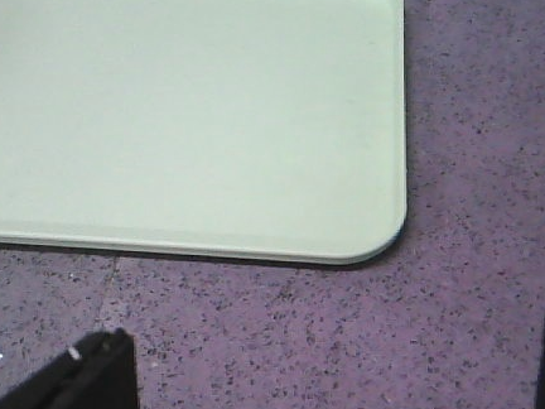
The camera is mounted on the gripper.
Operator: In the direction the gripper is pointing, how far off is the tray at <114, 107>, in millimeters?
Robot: Estimated 274 millimeters.
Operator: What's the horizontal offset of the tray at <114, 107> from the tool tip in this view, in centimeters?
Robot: Estimate: 13.0 centimeters to the left.
